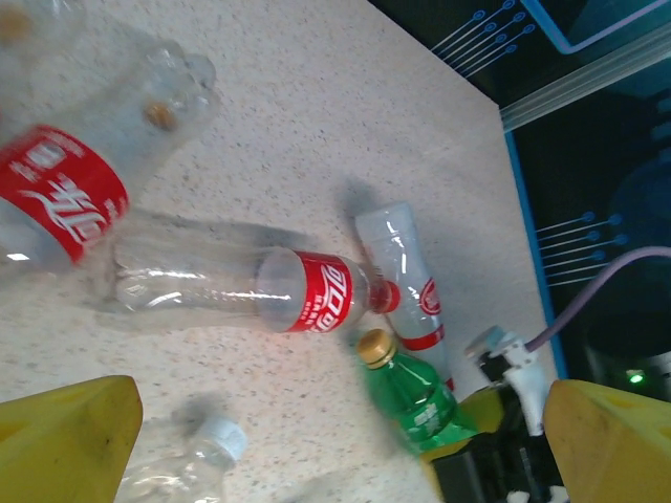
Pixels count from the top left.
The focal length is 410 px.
Prompt: If y counts upward from the bottom of the image, does min(y of the green bottle at <414, 405>, y of the red cap at <391, 296>) equal the y of the green bottle at <414, 405>?
(A) yes
(B) no
Response: (A)

Prompt: Viewing the camera frame through a mirror by mistake, on which side of the gripper would the green bottle at <414, 405> seem to be, right or left?
(A) left
(B) right
Response: (A)

Prompt: With y growing downward, would a filter keeping objects whose y is smaller than the y of the red cap at <391, 296> keep the green bottle at <414, 405>?
(A) yes
(B) no
Response: (B)

